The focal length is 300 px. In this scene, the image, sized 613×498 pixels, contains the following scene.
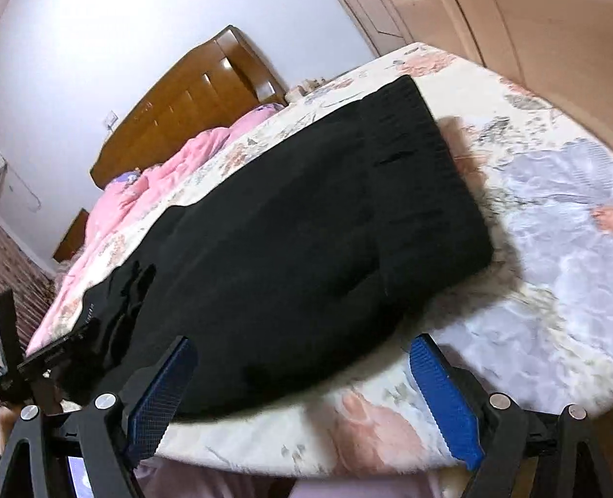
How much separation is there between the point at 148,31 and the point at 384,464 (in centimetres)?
237.5

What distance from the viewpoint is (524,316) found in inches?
4.36

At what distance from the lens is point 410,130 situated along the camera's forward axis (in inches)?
7.28

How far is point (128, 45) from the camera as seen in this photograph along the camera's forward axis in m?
1.512

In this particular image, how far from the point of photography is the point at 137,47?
1.530m

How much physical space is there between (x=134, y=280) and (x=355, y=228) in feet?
0.981

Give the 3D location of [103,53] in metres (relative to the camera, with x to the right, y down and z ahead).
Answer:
(-1.518, -1.506, 1.526)

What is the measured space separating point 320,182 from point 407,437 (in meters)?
0.172

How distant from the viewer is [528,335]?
10.4 centimetres

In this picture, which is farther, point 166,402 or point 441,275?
point 441,275

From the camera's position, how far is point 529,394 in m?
0.088

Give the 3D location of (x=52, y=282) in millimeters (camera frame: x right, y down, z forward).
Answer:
(-3845, 456, 3356)

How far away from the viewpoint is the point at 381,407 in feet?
0.417

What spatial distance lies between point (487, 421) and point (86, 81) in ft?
9.228

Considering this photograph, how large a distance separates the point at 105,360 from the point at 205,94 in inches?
72.60

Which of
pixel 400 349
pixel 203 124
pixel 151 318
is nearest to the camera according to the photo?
pixel 400 349

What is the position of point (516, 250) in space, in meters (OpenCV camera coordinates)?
(0.113, 0.000, 0.133)

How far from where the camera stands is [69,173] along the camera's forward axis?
7.477 ft

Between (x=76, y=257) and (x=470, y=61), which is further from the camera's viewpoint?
(x=76, y=257)

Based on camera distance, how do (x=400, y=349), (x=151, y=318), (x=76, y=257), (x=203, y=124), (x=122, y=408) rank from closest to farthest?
(x=122, y=408) < (x=400, y=349) < (x=151, y=318) < (x=203, y=124) < (x=76, y=257)

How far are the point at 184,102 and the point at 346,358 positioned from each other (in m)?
2.052

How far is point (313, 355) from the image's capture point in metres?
0.141
